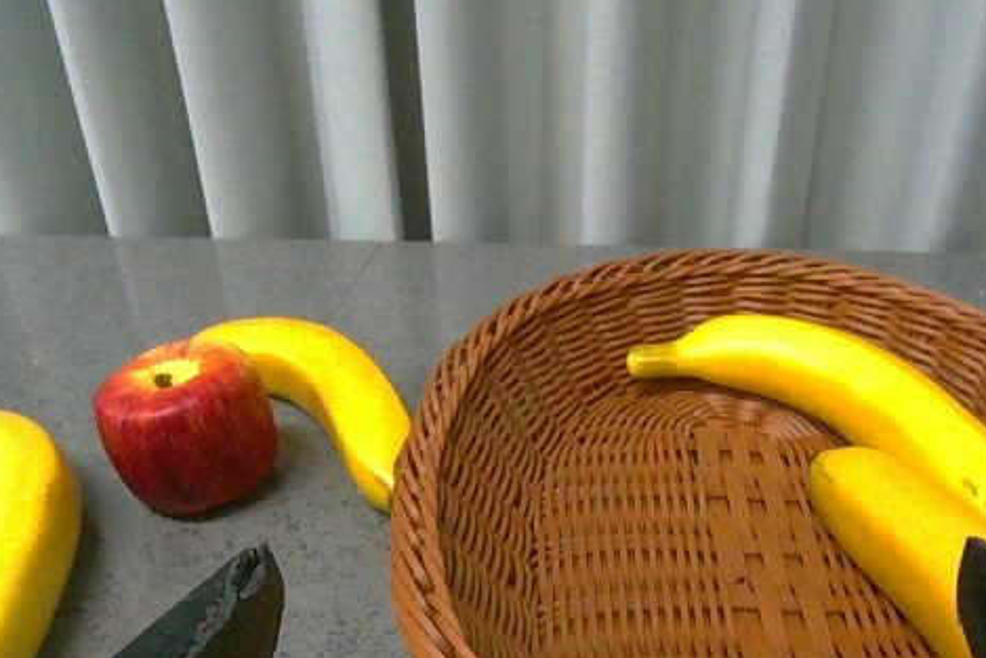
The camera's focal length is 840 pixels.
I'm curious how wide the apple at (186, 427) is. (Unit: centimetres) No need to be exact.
6 cm
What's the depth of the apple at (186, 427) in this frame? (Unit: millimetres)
324 mm
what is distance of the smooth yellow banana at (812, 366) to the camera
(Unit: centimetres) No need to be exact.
37 cm
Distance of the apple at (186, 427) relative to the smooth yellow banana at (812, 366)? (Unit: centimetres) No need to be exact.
26 cm
